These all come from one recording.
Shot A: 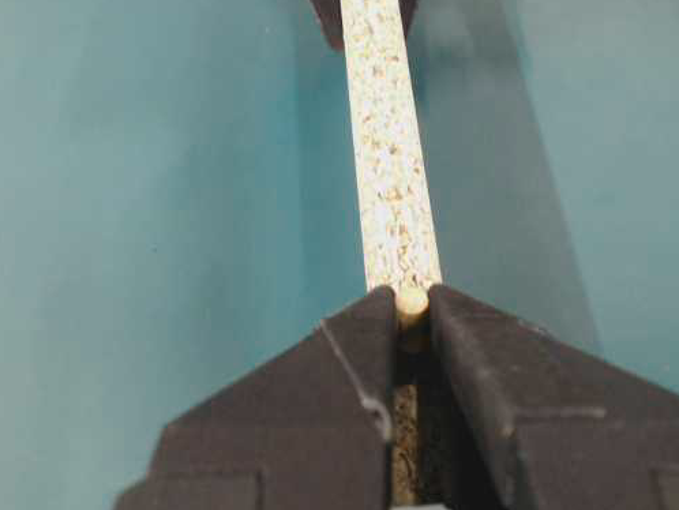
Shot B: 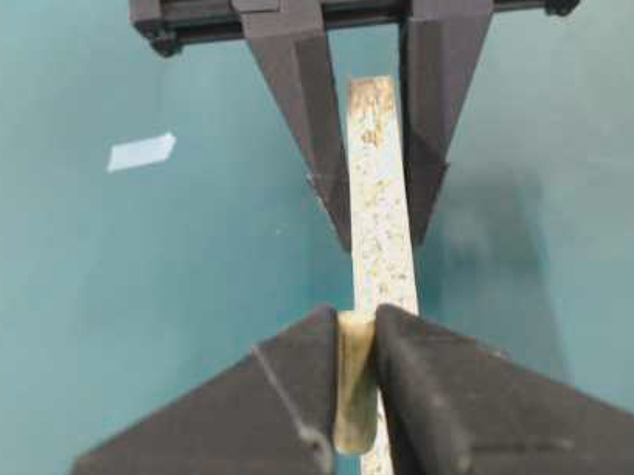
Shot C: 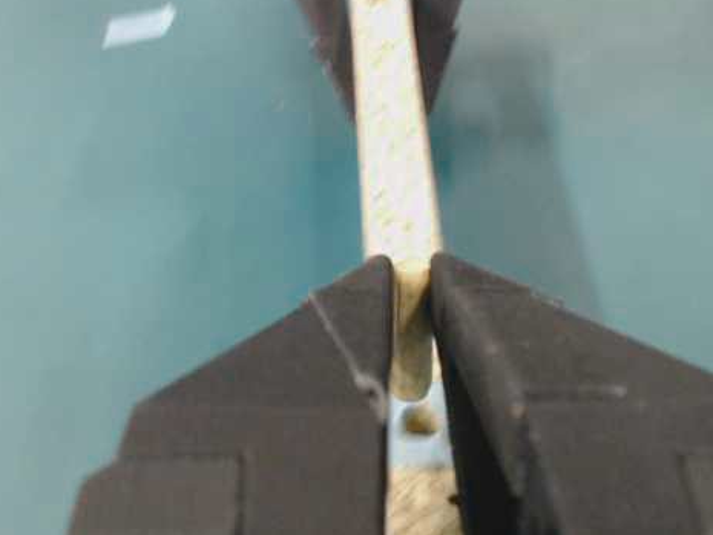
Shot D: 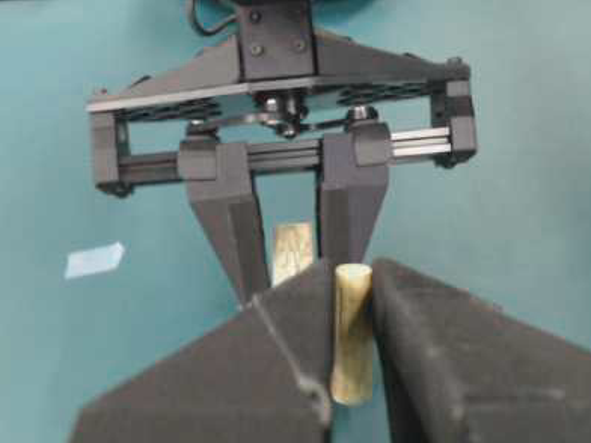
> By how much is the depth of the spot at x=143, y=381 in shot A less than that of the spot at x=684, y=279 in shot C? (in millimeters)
48
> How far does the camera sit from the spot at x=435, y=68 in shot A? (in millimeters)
256
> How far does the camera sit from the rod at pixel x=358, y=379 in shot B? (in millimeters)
155
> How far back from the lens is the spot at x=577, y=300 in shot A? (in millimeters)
212
